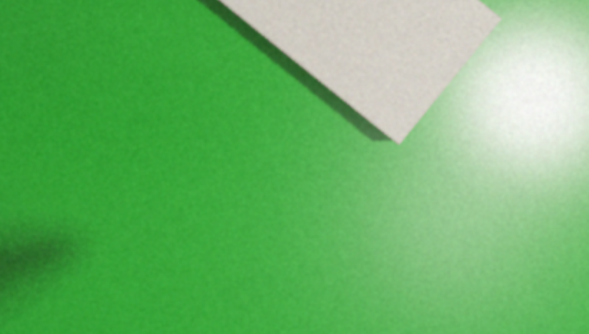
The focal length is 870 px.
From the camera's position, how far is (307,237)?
44.9cm

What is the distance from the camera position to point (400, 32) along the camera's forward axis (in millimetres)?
410

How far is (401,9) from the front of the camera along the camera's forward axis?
0.409 m

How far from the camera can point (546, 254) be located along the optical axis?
44.9 centimetres

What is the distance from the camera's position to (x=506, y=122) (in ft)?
1.451
